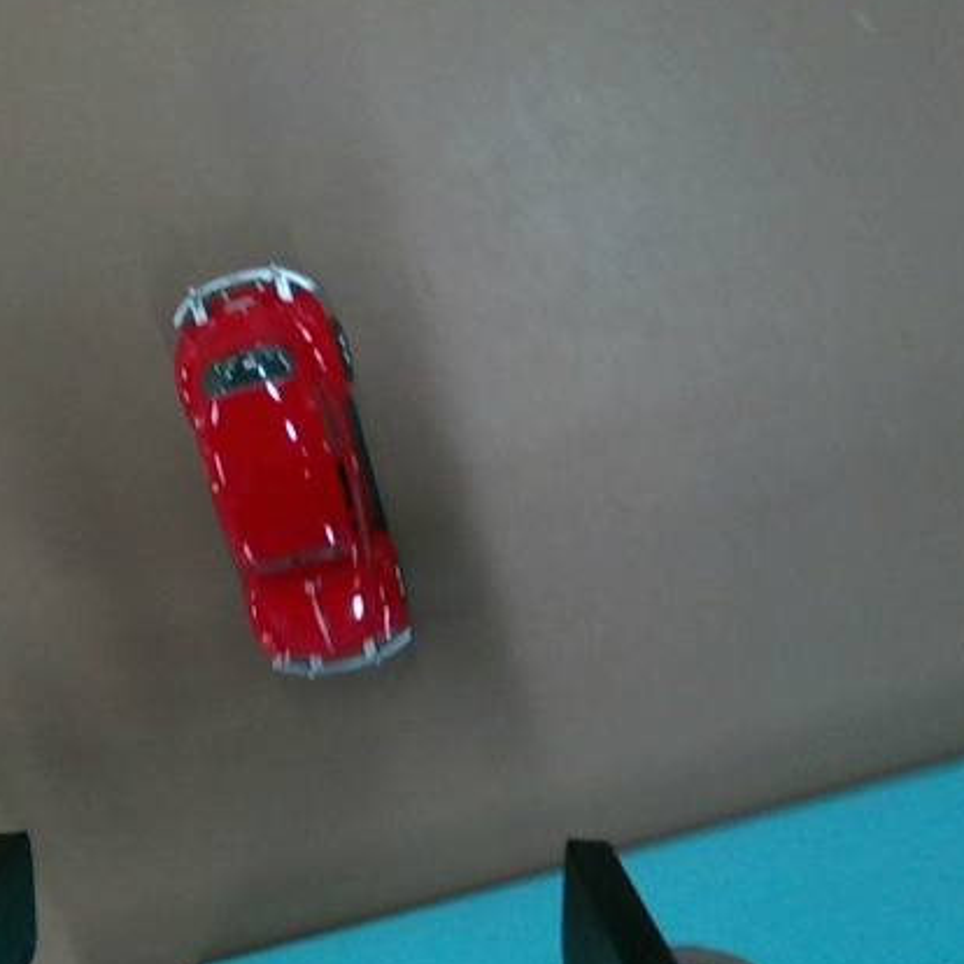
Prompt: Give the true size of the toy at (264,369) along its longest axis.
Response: 11.3 centimetres

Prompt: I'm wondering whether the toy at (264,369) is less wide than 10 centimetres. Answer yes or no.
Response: yes

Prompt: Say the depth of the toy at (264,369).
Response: 22.7 centimetres

